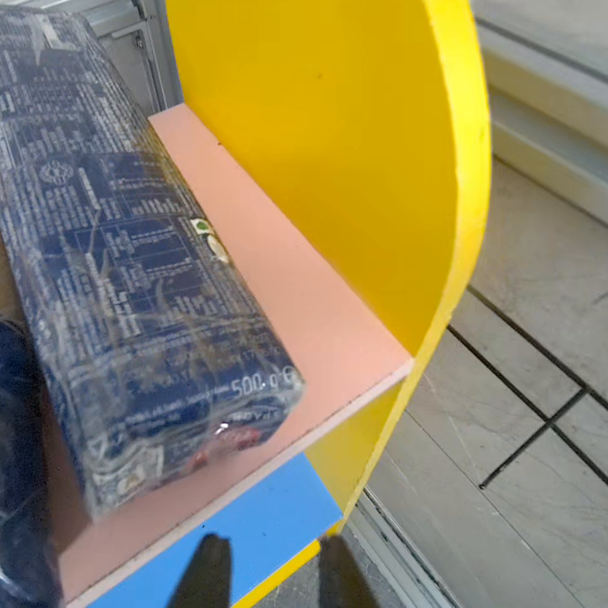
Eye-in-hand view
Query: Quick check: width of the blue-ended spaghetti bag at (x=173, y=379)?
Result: 6.5 cm
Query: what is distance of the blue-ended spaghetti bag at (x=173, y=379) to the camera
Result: 11.6 cm
